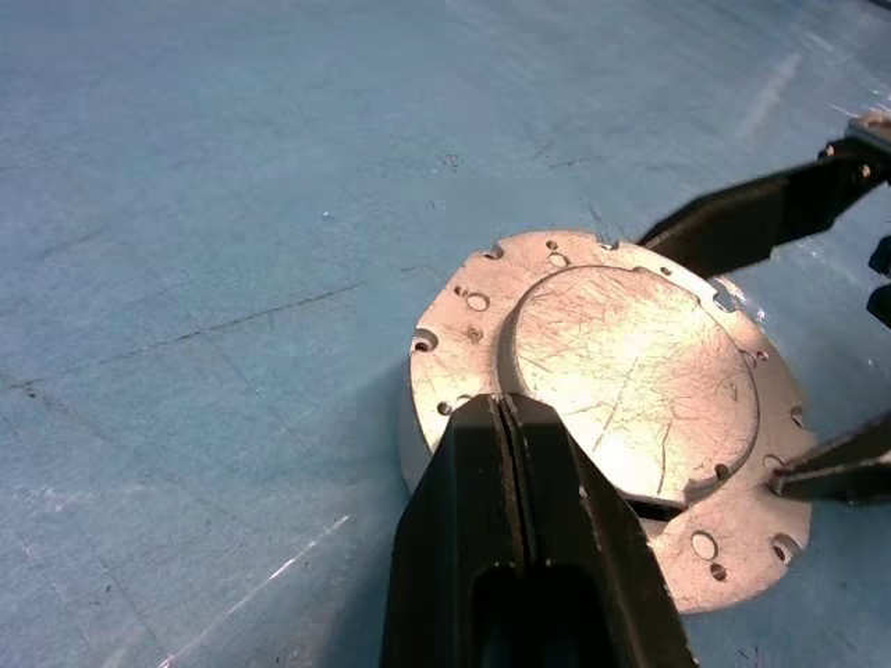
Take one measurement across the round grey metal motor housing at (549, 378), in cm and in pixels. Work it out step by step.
Physical size ≈ 7.6 cm
Edge pixels: (420, 320), (766, 477)
Size in pixels = sqrt((766 - 420)^2 + (477 - 320)^2) = 380 px
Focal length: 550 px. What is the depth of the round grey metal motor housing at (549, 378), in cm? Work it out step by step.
Distance from the camera = focal length * physical size / size in pixels = 550 * 7.6 / 380 = 11.0 cm
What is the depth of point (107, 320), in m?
0.14
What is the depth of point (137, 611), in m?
0.11
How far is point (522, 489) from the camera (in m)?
0.07
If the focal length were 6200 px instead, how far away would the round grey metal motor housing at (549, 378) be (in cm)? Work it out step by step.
Distance from the camera = focal length * physical size / size in pixels = 6200 * 7.6 / 380 = 124.0 cm
